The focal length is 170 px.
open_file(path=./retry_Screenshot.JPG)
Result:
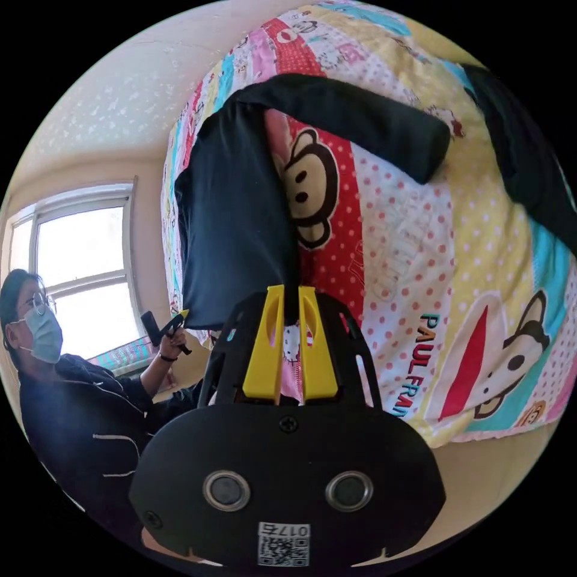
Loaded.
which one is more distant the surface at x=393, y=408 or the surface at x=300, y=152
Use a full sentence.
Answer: Of the pair the surface at x=393, y=408 and the surface at x=300, y=152, the one farther out is the surface at x=300, y=152.
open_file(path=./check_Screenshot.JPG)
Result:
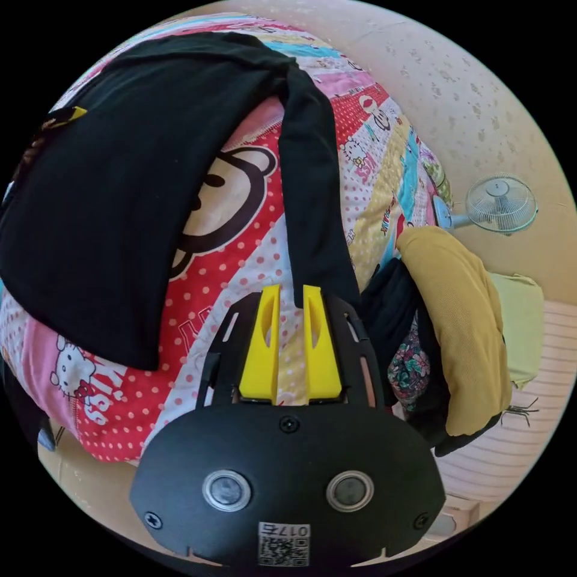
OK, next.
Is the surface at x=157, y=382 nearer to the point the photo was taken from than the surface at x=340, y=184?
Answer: yes
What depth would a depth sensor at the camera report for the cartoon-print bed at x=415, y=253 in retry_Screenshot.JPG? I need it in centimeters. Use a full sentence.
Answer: The distance between the lens and the cartoon-print bed at x=415, y=253 in retry_Screenshot.JPG is 13.9 cm.
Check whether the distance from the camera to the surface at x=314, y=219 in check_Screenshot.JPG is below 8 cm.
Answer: no
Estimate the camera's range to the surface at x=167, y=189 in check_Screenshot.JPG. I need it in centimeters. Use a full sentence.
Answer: The camera sees the surface at x=167, y=189 in check_Screenshot.JPG at a depth of 11.7 cm.
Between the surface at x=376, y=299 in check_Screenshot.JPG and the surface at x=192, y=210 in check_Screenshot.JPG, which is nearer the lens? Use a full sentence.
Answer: Of the surface at x=192, y=210 in check_Screenshot.JPG and the surface at x=376, y=299 in check_Screenshot.JPG, the one in front from the camera's view is the surface at x=192, y=210 in check_Screenshot.JPG.
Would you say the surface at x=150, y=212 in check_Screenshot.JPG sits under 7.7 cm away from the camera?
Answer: no
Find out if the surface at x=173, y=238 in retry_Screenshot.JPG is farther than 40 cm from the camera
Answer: yes
